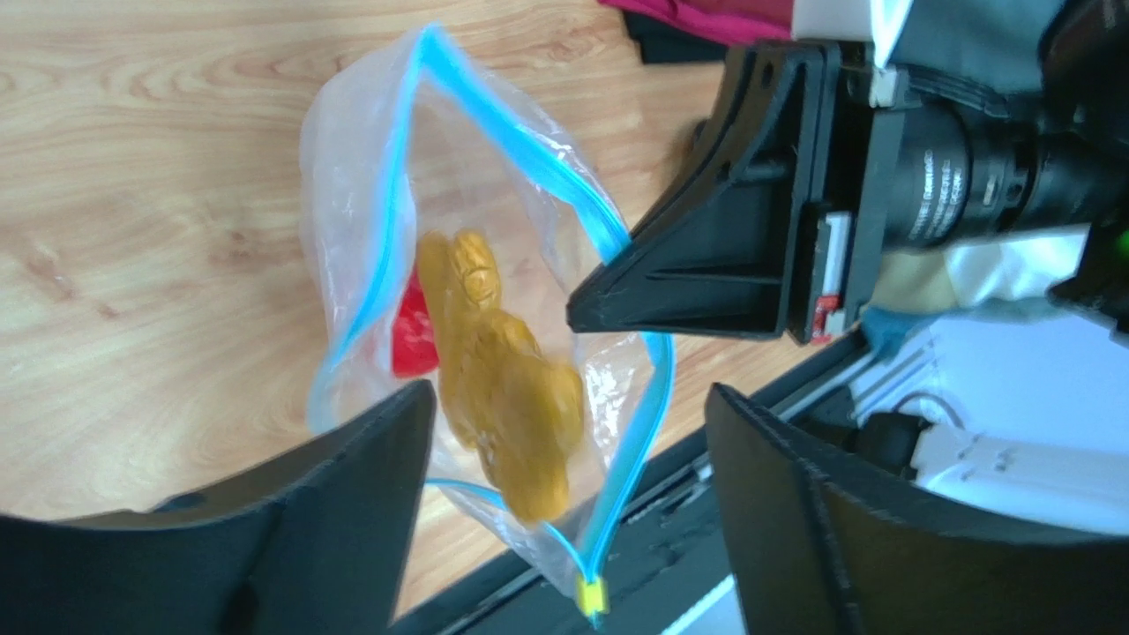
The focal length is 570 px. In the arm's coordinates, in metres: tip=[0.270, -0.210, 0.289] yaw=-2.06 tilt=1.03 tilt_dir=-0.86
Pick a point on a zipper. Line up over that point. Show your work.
Zipper: pixel (392, 210)
Going straight down, the gripper lands at: (492, 385)
Offset right in the image ≈ -0.035 m
Offset up in the image ≈ 0.056 m
Image right, in the arm's axes = (cos(yaw), sin(yaw)) = (cos(-2.06), sin(-2.06)) = (-0.470, -0.883)
Image up, in the arm's axes = (-sin(yaw), cos(yaw)) = (0.883, -0.470)
Move = offset right × image right + offset up × image up = -0.035 × (-0.470, -0.883) + 0.056 × (0.883, -0.470) = (0.066, 0.005) m
Goal = tip + move = (0.270, -0.210) + (0.066, 0.005) = (0.336, -0.205) m
Distance to move = √(0.066² + 0.005²) = 0.066 m
Already lined up (within 0.02 m)? 0.066 ≥ 0.02, so no
